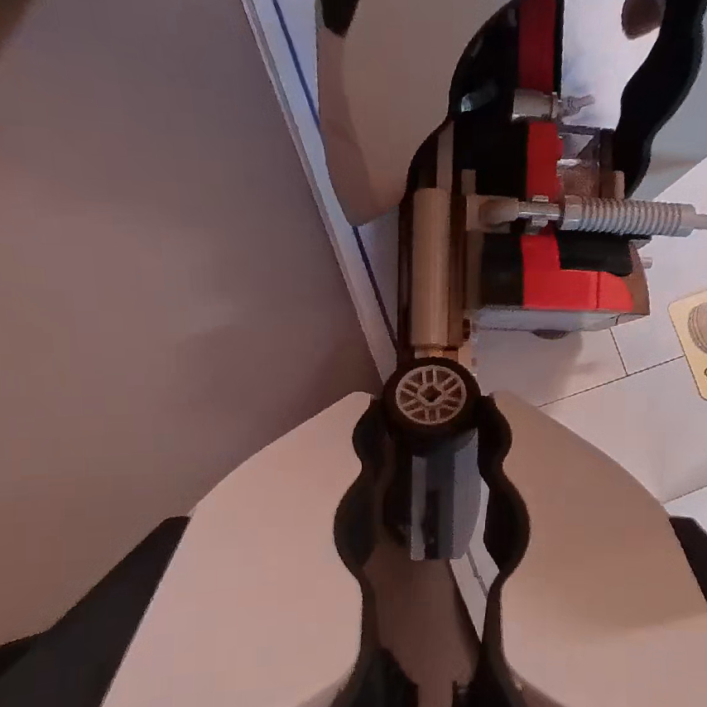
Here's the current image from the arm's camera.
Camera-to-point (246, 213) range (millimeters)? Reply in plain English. Its depth is about 191 millimeters.
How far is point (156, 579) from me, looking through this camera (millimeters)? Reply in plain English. Around 85 millimeters.
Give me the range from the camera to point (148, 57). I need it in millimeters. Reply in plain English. 198 millimeters, roughly.
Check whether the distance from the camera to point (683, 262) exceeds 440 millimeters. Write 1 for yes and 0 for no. 0
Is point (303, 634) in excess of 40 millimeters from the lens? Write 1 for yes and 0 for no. 1
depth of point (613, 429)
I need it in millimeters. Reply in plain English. 176 millimeters, roughly.
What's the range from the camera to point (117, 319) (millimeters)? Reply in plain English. I'd say 187 millimeters.
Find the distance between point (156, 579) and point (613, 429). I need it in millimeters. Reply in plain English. Close to 134 millimeters.
